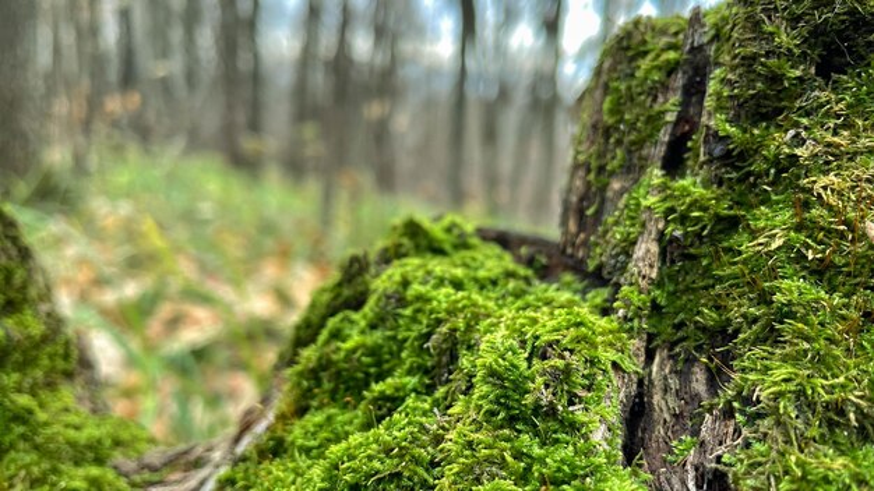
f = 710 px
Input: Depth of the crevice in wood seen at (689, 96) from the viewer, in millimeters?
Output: 384 mm
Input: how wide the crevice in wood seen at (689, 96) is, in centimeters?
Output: 1.3 cm
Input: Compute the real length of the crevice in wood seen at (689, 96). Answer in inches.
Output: 3.5 in
